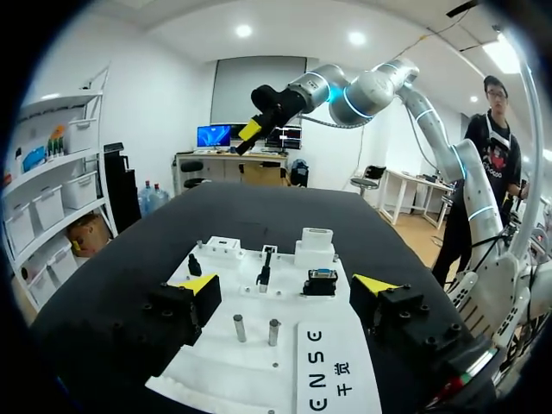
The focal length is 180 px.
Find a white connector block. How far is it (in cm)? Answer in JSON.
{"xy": [315, 250], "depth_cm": 26.7}
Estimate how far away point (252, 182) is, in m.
1.739
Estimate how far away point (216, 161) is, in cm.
284.8
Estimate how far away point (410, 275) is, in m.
0.252
